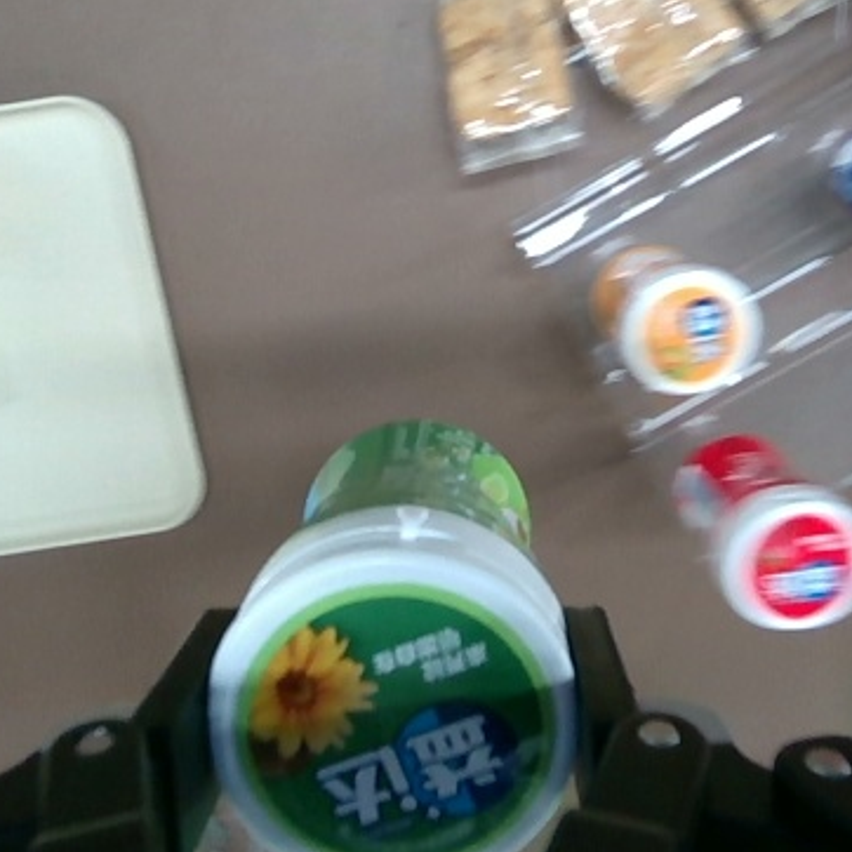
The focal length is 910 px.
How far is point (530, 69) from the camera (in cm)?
46.9
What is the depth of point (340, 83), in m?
0.52
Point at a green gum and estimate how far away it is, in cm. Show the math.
Pixel: (396, 697)
Endpoints: (210, 700), (563, 625)
Span in the image = √((563 - 210)² + (700 - 625)²) = 361 px
Actual span ≈ 5.0 cm
Depth = focal length · actual span / span in the image = 910 · 5.0 / 361 = 12.6 cm
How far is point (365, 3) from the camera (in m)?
0.51
